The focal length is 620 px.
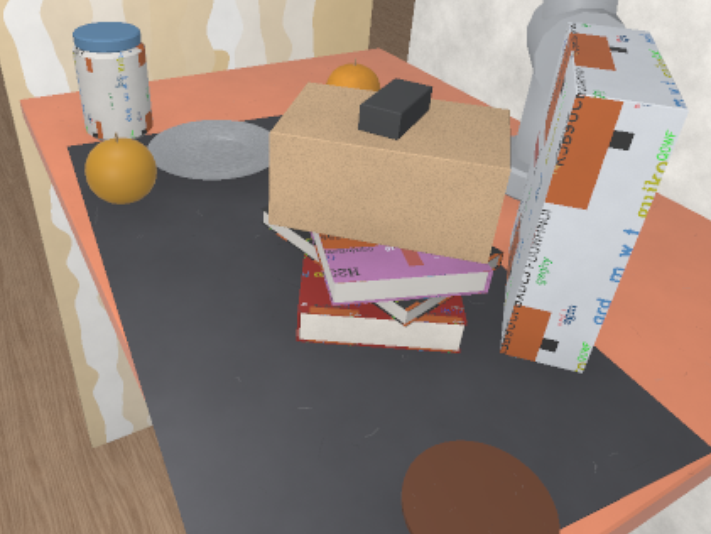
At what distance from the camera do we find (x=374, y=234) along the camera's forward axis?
0.482m

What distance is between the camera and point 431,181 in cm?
44.6

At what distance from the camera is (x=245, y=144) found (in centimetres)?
74.6

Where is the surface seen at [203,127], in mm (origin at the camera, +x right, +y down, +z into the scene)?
(-190, -175, 758)

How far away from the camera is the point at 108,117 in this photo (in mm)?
708

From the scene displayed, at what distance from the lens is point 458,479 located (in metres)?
0.403

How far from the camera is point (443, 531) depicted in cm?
37.5

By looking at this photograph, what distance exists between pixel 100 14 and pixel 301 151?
59.4 cm

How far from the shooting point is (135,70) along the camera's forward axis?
69.4 cm

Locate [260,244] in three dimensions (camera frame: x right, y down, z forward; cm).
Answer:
(-9.1, -2.3, 59.1)

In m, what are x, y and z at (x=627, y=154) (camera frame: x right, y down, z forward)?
(0.165, -0.069, 0.387)

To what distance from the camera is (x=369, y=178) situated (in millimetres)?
454

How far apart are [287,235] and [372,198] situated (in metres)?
0.110

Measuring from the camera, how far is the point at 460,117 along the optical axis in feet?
1.621
